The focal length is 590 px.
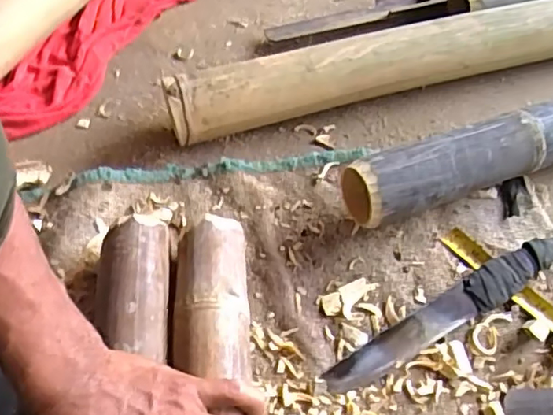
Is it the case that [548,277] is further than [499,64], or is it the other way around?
[499,64]

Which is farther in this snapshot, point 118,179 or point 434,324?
point 118,179

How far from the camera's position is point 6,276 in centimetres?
33.2

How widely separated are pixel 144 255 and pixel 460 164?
29.0cm

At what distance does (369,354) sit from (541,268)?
18.6cm

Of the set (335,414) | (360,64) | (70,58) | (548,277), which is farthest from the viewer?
(70,58)

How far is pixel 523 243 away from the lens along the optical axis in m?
0.549

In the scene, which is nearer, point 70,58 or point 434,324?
point 434,324

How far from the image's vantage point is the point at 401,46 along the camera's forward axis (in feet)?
1.993

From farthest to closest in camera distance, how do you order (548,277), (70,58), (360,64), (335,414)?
(70,58) → (360,64) → (548,277) → (335,414)

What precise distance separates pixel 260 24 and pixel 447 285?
1.281 feet

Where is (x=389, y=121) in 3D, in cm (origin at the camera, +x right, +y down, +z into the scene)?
(12.6, -9.6, 64.6)

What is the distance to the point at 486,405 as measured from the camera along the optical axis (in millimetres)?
478

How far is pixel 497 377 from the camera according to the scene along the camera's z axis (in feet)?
1.610

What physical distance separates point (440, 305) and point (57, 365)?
1.051 feet

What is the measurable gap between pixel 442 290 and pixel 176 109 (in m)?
0.304

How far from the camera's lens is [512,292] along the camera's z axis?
517 millimetres

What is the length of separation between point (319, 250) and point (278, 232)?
43 millimetres

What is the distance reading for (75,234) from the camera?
0.540 meters

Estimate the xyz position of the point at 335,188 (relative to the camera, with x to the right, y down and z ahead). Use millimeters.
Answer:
(60, -19, 593)

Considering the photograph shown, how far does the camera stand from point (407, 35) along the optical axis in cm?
61.7

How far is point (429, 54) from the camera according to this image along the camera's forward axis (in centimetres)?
61.2

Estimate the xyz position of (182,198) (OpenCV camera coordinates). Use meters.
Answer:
(-0.091, -0.009, 0.581)
